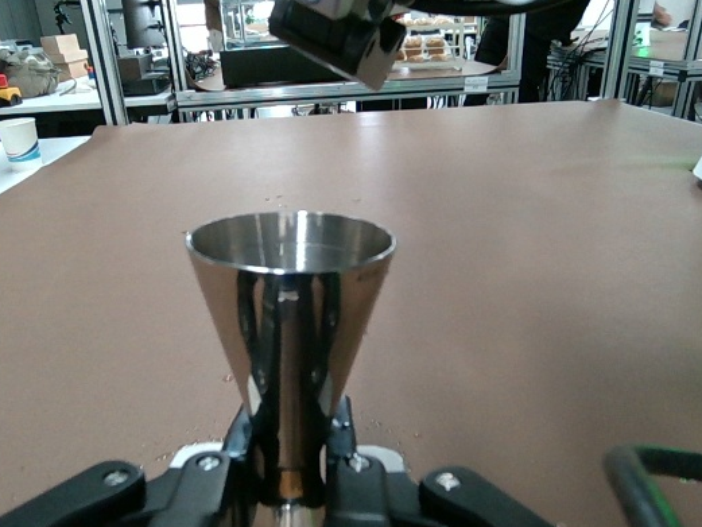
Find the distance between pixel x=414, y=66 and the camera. 198.8 cm
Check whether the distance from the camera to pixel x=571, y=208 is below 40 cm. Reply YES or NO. NO
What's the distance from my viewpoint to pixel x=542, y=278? 46.1 cm
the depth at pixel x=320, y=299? 10.0 cm
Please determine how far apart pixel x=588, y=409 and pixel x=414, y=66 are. 187.7 cm
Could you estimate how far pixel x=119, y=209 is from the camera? 66.8 cm
